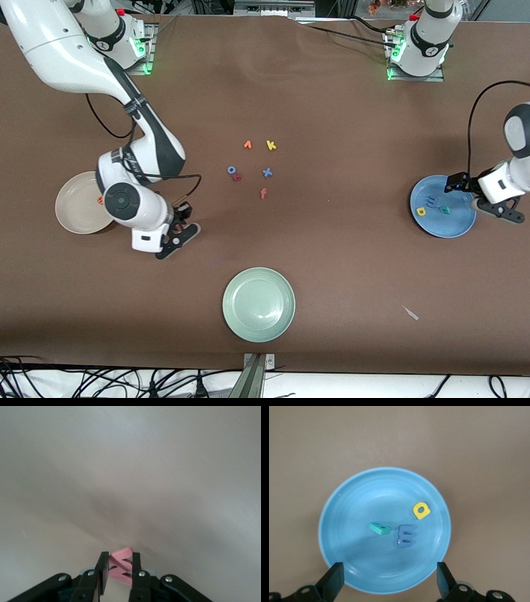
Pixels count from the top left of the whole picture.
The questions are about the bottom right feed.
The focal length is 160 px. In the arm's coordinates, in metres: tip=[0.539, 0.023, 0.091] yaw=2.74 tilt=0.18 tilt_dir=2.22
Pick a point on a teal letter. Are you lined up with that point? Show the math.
Teal letter: at (379, 528)
Spot straight below the gripper: (385, 534)
Gap right in the picture ≈ -0.009 m
Gap up in the picture ≈ 0.017 m
Picture right, in the arm's axes = (cos(yaw), sin(yaw)) = (cos(2.74), sin(2.74)) = (-0.920, 0.391)
Picture up, in the arm's axes = (-sin(yaw), cos(yaw)) = (-0.391, -0.920)
Move = gap right × picture right + gap up × picture up = -0.009 × (-0.920, 0.391) + 0.017 × (-0.391, -0.920) = (0.002, -0.019) m
New position = tip + move = (0.539, 0.023) + (0.002, -0.019) = (0.541, 0.004) m
Distance to move = √(0.002² + (-0.019)²) = 0.019 m
Lined up (within 0.02 m)? 0.019 < 0.02, so yes
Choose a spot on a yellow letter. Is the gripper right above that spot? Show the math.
Yellow letter: at (421, 510)
Spot straight below the gripper: (385, 534)
Gap right in the picture ≈ 0.060 m
Gap up in the picture ≈ 0.036 m
Picture right, in the arm's axes = (cos(yaw), sin(yaw)) = (cos(2.74), sin(2.74)) = (-0.920, 0.391)
Picture up, in the arm's axes = (-sin(yaw), cos(yaw)) = (-0.391, -0.920)
Move = gap right × picture right + gap up × picture up = 0.060 × (-0.920, 0.391) + 0.036 × (-0.391, -0.920) = (-0.069, -0.010) m
New position = tip + move = (0.539, 0.023) + (-0.069, -0.010) = (0.470, 0.013) m
Distance to move = √((-0.069)² + (-0.010)²) = 0.070 m
Lined up (within 0.02 m)? 0.070 ≥ 0.02, so no
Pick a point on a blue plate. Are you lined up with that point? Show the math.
Blue plate: at (342, 528)
Spot straight below the gripper: (385, 534)
Gap right in the picture ≈ -0.065 m
Gap up in the picture ≈ 0.014 m
Picture right, in the arm's axes = (cos(yaw), sin(yaw)) = (cos(2.74), sin(2.74)) = (-0.920, 0.391)
Picture up, in the arm's axes = (-sin(yaw), cos(yaw)) = (-0.391, -0.920)
Move = gap right × picture right + gap up × picture up = -0.065 × (-0.920, 0.391) + 0.014 × (-0.391, -0.920) = (0.054, -0.038) m
New position = tip + move = (0.539, 0.023) + (0.054, -0.038) = (0.593, -0.015) m
Distance to move = √(0.054² + (-0.038)²) = 0.066 m
Lined up (within 0.02 m)? 0.066 ≥ 0.02, so no
